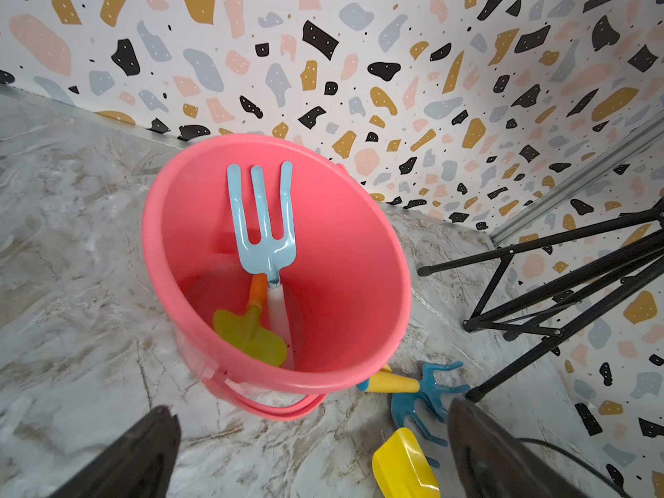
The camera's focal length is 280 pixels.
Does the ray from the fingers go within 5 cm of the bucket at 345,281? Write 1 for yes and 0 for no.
0
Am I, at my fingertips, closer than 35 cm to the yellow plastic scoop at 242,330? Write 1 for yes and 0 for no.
1
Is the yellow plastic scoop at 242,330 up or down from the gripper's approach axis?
down
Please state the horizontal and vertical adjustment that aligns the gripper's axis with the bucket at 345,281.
3 cm to the right and 7 cm down
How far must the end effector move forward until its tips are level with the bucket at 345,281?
20 cm
